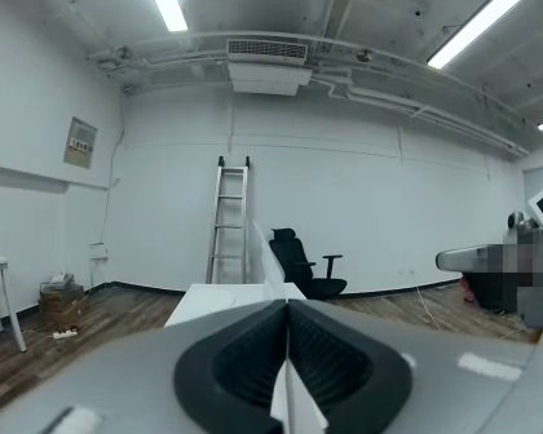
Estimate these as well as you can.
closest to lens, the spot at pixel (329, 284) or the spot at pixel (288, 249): spot at pixel (329, 284)
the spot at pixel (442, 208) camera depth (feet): 7.8
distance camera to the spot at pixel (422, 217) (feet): 7.8
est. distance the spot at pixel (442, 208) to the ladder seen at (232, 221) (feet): 10.2
